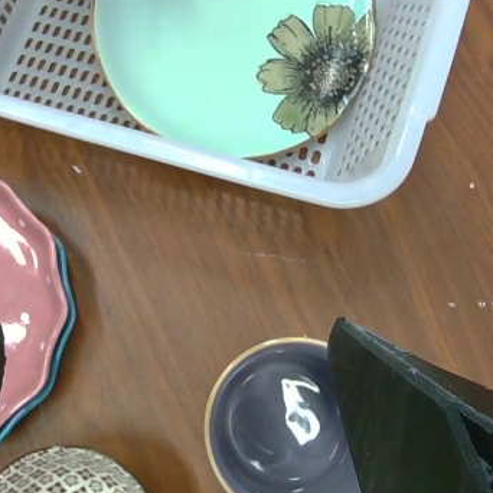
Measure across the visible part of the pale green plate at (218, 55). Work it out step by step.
Real size ~ 19.6 cm
Edge pixels: (94, 33), (374, 33)
Size in the image = 374 - 94 = 280 px
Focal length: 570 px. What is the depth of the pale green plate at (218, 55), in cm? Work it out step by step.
Distance = focal length * real size / size in the image = 570 * 19.6 / 280 = 39.9 cm
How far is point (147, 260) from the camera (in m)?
0.409
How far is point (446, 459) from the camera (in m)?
0.086
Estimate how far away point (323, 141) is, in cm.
40.8
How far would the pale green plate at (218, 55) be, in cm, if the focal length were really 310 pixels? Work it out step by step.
Distance = focal length * real size / size in the image = 310 * 19.6 / 280 = 21.7 cm
